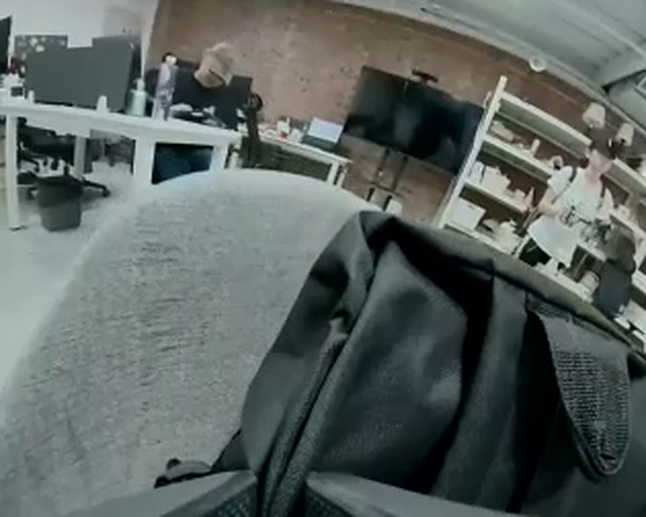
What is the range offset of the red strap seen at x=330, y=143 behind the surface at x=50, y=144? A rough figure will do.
I don't see any red strap in this image.
I need to know if the brick wall seen at x=306, y=42 is closer than 20 feet to the camera.
yes
